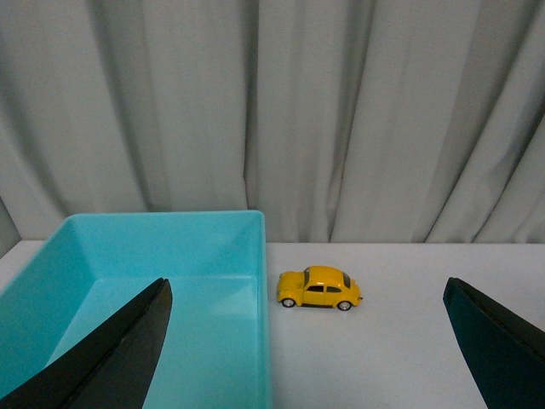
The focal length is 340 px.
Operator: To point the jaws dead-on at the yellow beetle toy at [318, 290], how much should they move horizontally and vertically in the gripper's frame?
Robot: 0.048 meters right, then 0.222 meters down.
